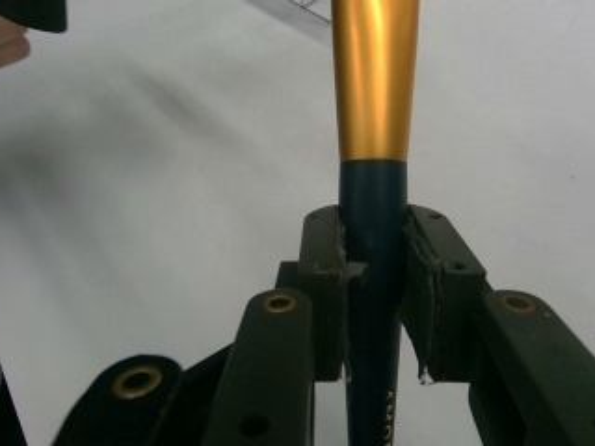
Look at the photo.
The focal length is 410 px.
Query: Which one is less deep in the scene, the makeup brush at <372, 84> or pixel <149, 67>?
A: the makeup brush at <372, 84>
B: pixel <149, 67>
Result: A: the makeup brush at <372, 84>
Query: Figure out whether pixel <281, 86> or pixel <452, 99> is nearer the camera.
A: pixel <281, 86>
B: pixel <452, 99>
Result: B: pixel <452, 99>
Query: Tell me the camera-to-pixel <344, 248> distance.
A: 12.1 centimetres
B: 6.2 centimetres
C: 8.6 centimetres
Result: C: 8.6 centimetres
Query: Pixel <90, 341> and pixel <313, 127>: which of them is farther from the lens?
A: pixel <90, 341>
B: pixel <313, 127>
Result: B: pixel <313, 127>
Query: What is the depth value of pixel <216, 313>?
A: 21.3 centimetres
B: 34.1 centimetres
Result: A: 21.3 centimetres
